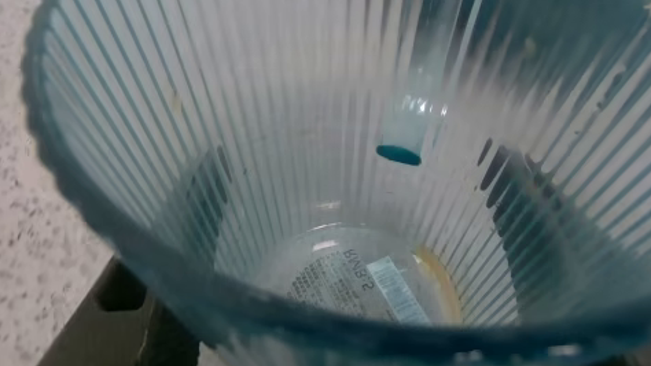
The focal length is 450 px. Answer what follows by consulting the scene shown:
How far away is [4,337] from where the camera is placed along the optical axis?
0.531 feet

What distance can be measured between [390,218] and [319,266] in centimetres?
3.2

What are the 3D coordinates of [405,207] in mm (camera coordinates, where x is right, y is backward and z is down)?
(29, -162, 9)

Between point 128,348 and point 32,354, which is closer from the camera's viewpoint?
point 128,348

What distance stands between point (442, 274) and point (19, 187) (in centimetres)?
18.3

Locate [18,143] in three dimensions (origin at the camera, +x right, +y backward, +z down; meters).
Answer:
(-0.144, -0.205, -0.019)

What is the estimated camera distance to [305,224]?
0.542 feet

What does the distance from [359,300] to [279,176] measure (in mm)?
52

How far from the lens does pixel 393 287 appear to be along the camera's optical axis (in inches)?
6.25

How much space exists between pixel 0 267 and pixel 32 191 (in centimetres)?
3.5

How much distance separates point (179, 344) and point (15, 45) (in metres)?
0.233

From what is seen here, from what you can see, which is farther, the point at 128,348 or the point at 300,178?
the point at 300,178

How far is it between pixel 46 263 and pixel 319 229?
11.2 centimetres

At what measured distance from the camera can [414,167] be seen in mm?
156

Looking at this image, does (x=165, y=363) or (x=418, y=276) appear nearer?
(x=165, y=363)

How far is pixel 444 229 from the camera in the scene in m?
0.155

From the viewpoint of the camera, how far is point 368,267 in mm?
163

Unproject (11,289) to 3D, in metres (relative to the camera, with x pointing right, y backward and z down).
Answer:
(-0.123, -0.171, 0.042)

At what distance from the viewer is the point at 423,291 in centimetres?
15.7

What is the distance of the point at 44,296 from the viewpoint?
0.170m

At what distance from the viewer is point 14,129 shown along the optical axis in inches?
8.20
